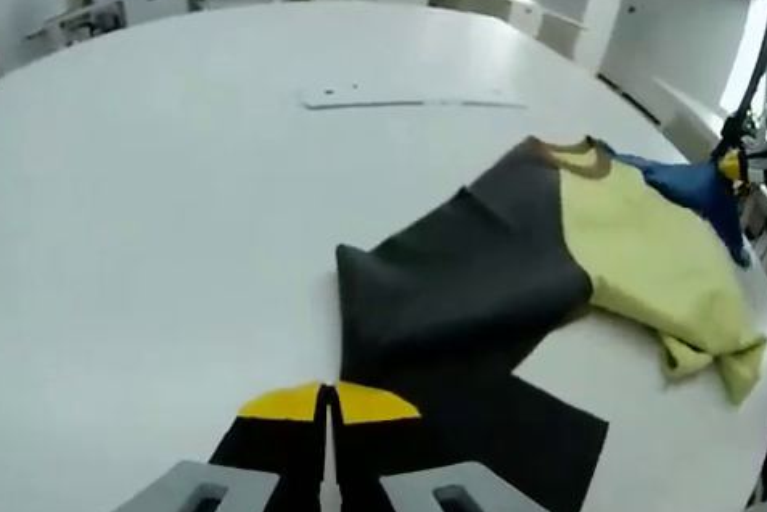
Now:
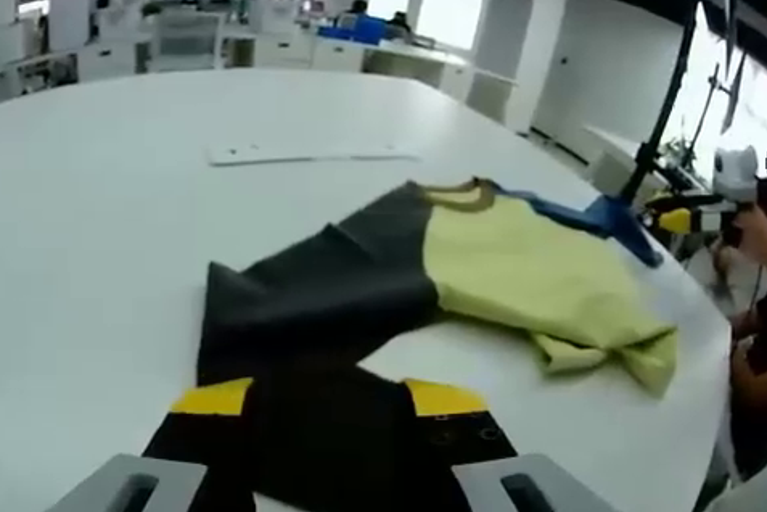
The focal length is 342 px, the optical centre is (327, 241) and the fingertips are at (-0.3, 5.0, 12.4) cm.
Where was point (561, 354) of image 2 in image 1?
[684, 359]
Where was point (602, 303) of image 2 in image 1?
[714, 302]
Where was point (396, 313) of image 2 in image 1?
[552, 309]
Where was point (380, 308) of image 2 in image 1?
[538, 304]
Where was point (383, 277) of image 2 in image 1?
[532, 259]
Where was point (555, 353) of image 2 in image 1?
[680, 358]
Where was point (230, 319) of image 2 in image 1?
[376, 317]
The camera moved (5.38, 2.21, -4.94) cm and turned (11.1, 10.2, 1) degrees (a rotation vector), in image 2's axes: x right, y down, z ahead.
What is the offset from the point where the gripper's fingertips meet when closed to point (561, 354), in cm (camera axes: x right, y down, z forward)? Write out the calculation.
In image 1: (684, 359)
Lens distortion: too large to triangulate
Estimated depth ≈ 19.4 cm
Right of the camera ≈ 16.9 cm
Down from the camera ≈ 8.1 cm
Offset = (right, down, depth) - fingertips = (16.9, 8.1, 19.4) - (-0.3, 5.0, 12.4) = (17.2, 3.1, 7.0) cm
Between the fingers? no
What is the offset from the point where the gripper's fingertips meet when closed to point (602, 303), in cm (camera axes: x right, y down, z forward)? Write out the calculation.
In image 1: (714, 302)
Lens distortion: too large to triangulate
Estimated depth ≈ 22.1 cm
Right of the camera ≈ 23.8 cm
Down from the camera ≈ 5.4 cm
Offset = (right, down, depth) - fingertips = (23.8, 5.4, 22.1) - (-0.3, 5.0, 12.4) = (24.1, 0.4, 9.7) cm
Between the fingers? no
